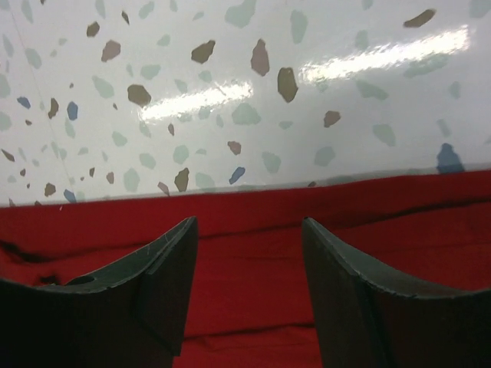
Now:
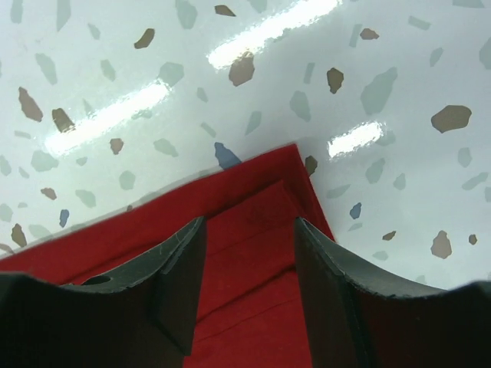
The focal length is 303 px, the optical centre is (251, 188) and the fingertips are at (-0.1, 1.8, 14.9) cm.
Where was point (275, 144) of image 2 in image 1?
out of view
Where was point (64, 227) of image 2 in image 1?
[231, 184]
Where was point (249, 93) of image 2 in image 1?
out of view
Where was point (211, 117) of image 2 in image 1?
[453, 116]
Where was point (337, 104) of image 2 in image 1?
out of view
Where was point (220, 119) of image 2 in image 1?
[463, 121]
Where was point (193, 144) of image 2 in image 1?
[418, 139]
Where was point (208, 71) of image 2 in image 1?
[475, 66]
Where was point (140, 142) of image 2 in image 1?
[359, 121]
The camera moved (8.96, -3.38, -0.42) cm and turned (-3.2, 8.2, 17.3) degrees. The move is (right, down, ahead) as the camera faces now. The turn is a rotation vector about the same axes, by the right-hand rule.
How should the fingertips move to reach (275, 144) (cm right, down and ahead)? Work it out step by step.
Same point in image 1: out of view, so can't triangulate
Depth ≈ 17.4 cm
Right of the camera = (x - centre x) · depth / focal length = (275 - 251) · 17.4 / 303 = 1.4 cm
Down from the camera = (y - centre y) · depth / focal length = (144 - 188) · 17.4 / 303 = -2.5 cm
From the fingertips = (right, down, depth) - fingertips = (1.4, -2.5, 17.4) - (-0.1, 1.8, 14.9) = (1.5, -4.3, 2.5) cm
If I closed now, would that point be between the fingertips? no
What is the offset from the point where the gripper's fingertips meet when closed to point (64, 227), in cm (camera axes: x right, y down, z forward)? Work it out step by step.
Same point in image 1: (231, 184)
Lens distortion: small
Corrected for the turn = (231, 184) rotated by (3.2, -8.2, -17.3) degrees = (184, 180)
Shift in x = 184 - 64 = 120 px
Pixels from centre = 184 - 251 = -67 px
Depth = (focal length · move right - pixels from centre · move ahead) / shift = (303 · 8.96 - (-67) · (-0.42)) / 120 = (2714.88 - 28.14) / 120 = 2686.74 / 120 = 22.4 cm
Right of the camera ≈ -14.1 cm
Down from the camera ≈ 2.9 cm
From the fingertips = (right, down, depth) - fingertips = (-14.1, 2.9, 22.4) - (-0.1, 1.8, 14.9) = (-14.0, 1.1, 7.5) cm
If I closed now, would that point be between the fingertips? no
